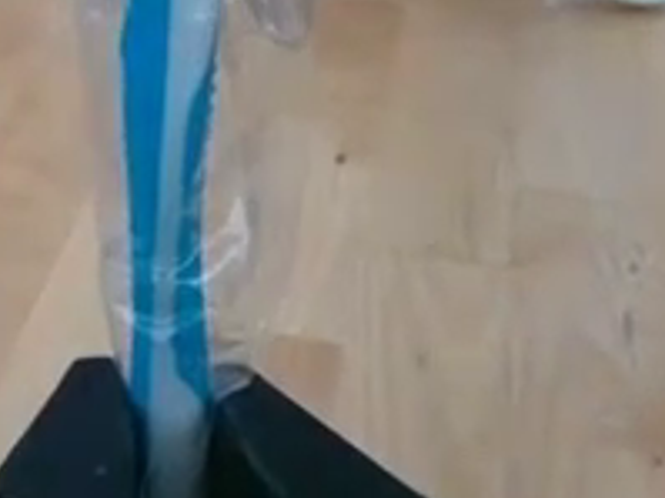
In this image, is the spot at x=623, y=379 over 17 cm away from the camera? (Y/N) Y
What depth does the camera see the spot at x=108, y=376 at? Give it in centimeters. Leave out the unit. 10.0
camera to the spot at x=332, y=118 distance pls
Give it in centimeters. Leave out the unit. 41.3
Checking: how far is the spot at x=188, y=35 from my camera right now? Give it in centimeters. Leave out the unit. 8.6
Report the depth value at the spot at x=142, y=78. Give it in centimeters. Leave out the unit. 8.7
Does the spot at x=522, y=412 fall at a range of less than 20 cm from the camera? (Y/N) N
